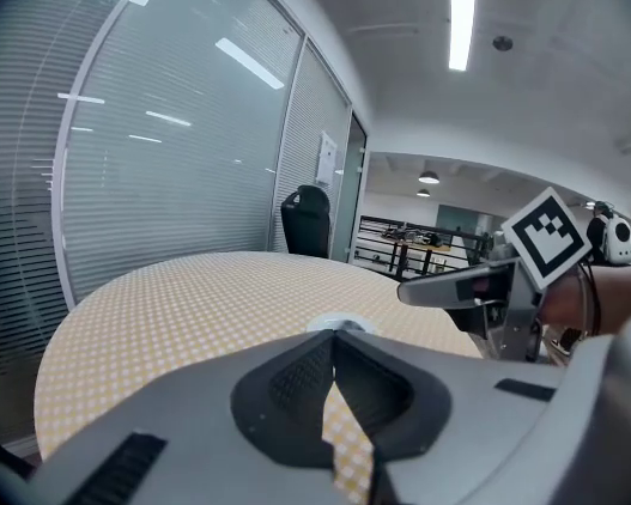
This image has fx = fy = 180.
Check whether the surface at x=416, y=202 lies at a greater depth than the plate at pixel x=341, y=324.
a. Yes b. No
a. Yes
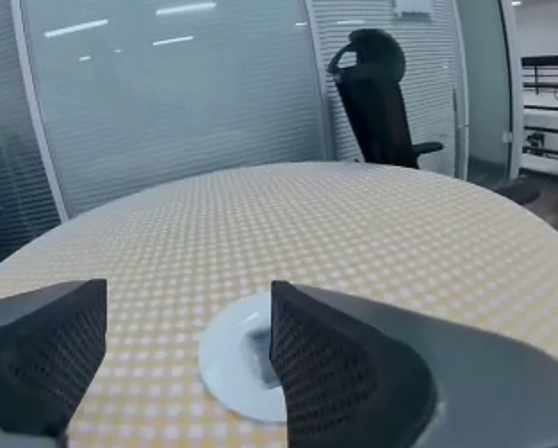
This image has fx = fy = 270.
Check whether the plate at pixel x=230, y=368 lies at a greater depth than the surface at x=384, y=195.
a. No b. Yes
a. No
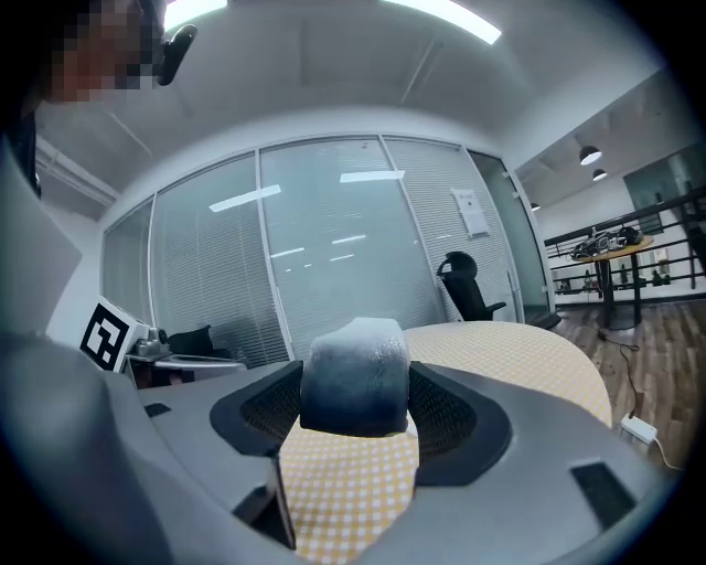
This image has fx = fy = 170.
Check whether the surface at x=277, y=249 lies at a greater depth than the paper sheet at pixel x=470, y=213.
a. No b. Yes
a. No
